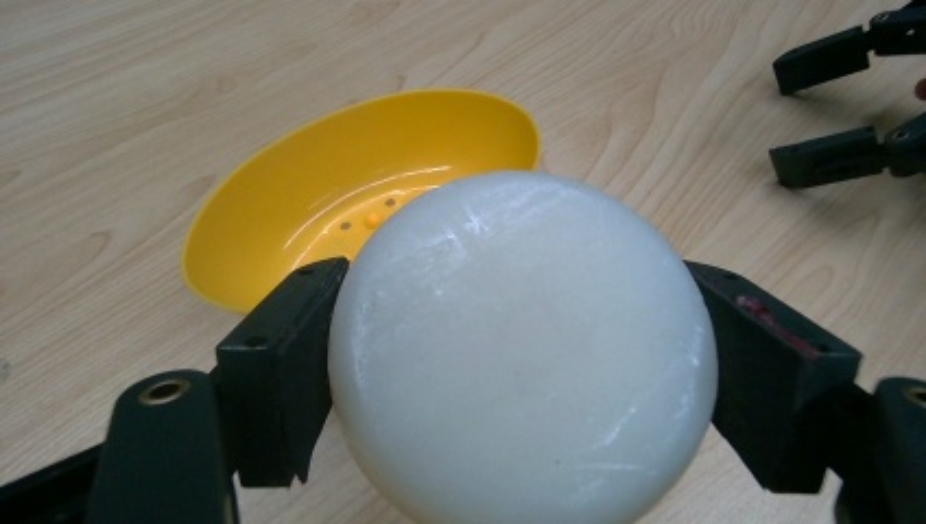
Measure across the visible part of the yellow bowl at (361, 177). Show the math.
Real span ≈ 12.5 cm
Edges: (181, 266), (508, 102)
Span in pixels = √((508 - 181)² + (266 - 102)²) = 366 px
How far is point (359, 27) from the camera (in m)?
0.297
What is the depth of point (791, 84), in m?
0.268
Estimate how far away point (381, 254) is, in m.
0.078
